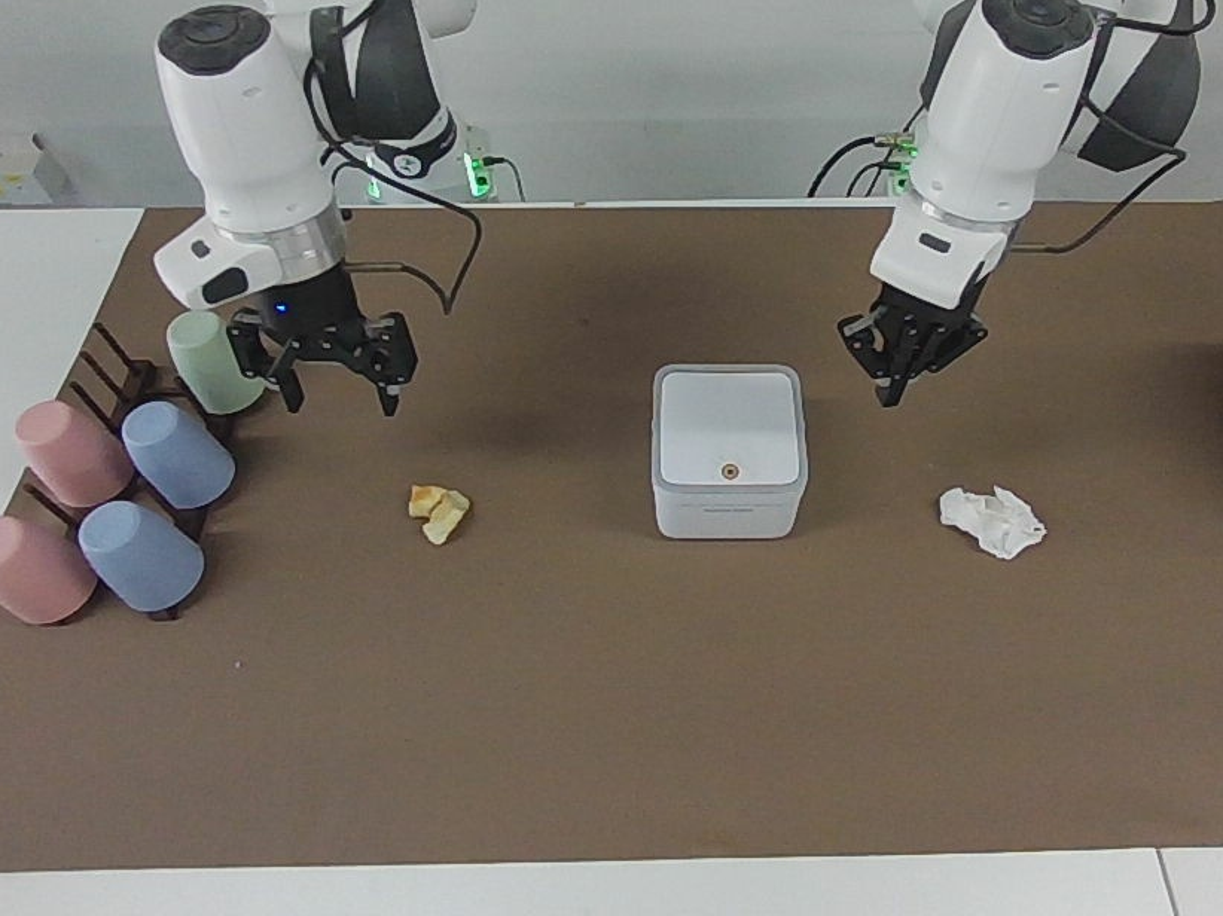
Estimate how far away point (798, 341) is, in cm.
111.3
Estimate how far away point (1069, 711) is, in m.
0.858
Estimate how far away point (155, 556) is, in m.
0.841
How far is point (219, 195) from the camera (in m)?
0.627
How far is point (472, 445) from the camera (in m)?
1.019
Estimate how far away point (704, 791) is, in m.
0.812
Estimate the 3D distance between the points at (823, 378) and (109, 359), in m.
0.812
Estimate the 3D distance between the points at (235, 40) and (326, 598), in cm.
55.1
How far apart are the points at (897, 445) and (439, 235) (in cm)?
65.1
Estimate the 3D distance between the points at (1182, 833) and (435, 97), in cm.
88.1
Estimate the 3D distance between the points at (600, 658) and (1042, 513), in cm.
48.2
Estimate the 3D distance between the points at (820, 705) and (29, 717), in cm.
73.0
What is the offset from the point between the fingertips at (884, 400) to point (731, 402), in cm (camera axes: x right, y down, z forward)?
-13.2, 0.4, 10.2
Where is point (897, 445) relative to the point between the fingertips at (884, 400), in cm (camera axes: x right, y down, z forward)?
5.9, 5.5, 22.1
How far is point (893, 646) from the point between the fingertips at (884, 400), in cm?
25.9
